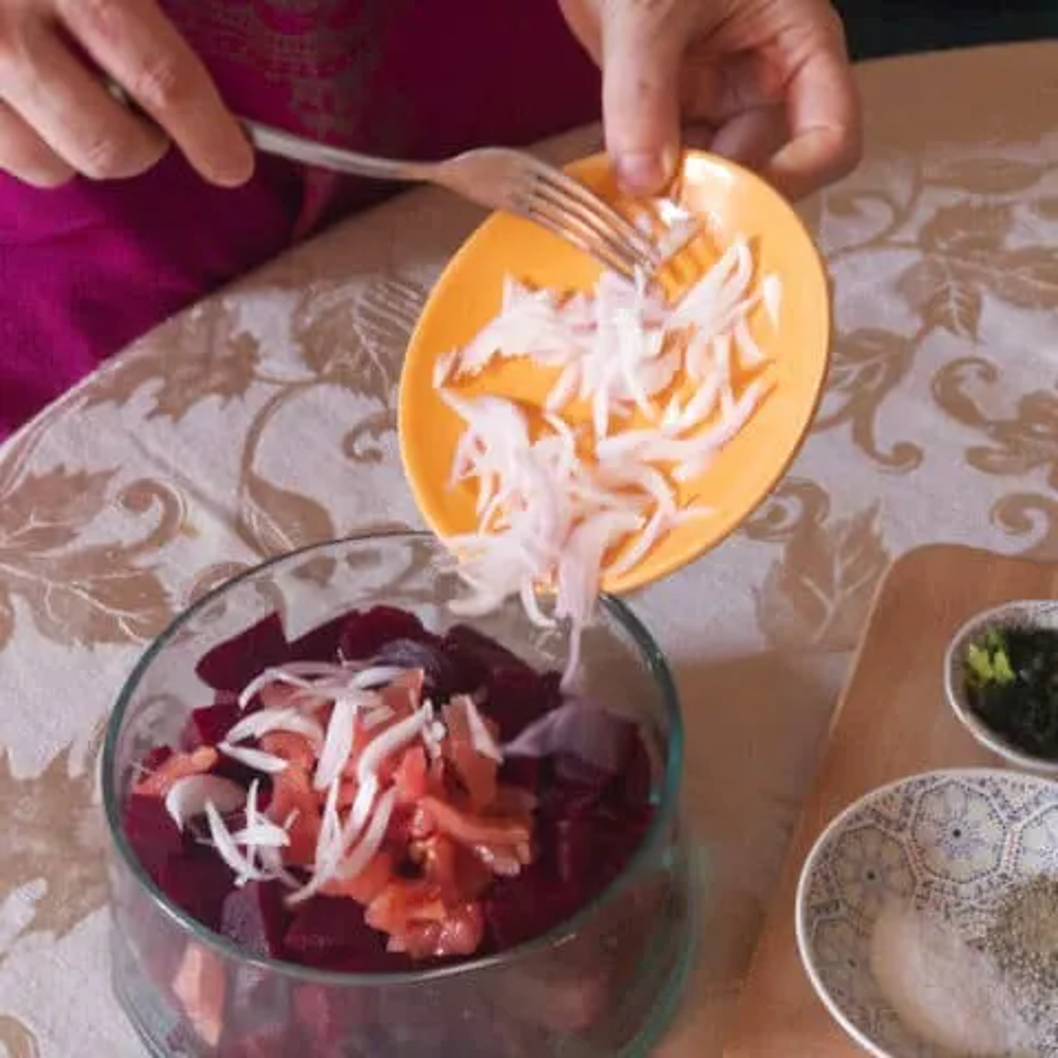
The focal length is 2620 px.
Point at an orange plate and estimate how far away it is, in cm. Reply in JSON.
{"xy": [580, 272], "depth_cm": 82.6}
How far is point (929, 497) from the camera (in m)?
0.90
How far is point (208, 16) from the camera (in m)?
0.94
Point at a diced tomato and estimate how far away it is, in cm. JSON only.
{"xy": [477, 825], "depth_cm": 72.6}
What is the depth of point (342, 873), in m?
0.72
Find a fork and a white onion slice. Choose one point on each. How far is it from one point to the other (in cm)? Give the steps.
Fork: pixel (494, 192), depth ≈ 80.6 cm
White onion slice: pixel (276, 726), depth ≈ 75.6 cm
Gap across the image ≈ 17.2 cm
Depth gap = 80.6 - 75.6 = 5.0 cm
Distance = √(gap across the image² + depth gap²) = √(17.2² + 5.0²) = 17.9 cm
